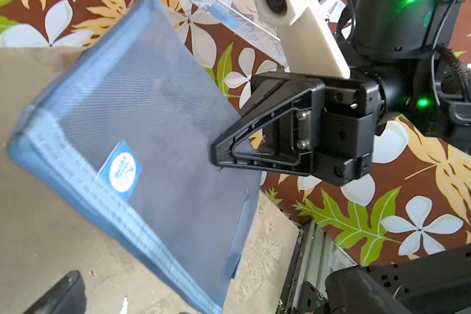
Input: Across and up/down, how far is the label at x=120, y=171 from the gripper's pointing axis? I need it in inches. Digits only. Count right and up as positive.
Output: (-1.6, 0.8)
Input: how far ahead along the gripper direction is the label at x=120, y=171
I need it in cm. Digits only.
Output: 3.7
